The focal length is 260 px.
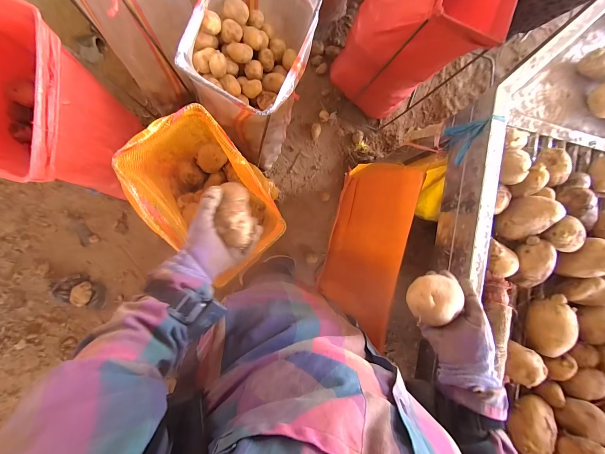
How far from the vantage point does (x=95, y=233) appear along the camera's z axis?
1.043m

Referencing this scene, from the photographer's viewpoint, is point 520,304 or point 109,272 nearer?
point 520,304

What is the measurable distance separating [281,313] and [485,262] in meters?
0.329

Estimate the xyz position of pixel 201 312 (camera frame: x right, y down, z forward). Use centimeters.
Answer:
(-13.8, 11.5, 35.8)

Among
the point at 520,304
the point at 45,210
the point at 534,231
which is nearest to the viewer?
the point at 534,231

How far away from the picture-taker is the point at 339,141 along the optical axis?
1139 millimetres

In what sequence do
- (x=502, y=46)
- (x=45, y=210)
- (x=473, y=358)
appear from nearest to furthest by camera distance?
(x=473, y=358) → (x=45, y=210) → (x=502, y=46)

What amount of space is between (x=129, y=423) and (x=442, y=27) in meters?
0.828

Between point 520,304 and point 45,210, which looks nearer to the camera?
point 520,304

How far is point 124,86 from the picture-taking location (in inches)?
42.25

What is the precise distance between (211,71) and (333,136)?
640 millimetres

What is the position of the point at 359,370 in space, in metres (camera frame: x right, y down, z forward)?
(0.055, 0.139, 0.255)

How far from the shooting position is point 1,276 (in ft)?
3.252

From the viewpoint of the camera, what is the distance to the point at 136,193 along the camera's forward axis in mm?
474

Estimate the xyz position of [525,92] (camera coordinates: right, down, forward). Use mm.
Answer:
(411, -248, 487)

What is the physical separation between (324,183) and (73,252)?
3.444 feet

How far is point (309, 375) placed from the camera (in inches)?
9.13

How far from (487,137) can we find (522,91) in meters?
0.161

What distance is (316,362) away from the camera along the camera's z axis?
24.7 centimetres

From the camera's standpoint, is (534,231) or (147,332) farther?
(534,231)

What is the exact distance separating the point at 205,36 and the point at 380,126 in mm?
795

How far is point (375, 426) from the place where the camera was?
7.66 inches

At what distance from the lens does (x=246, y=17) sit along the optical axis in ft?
1.967
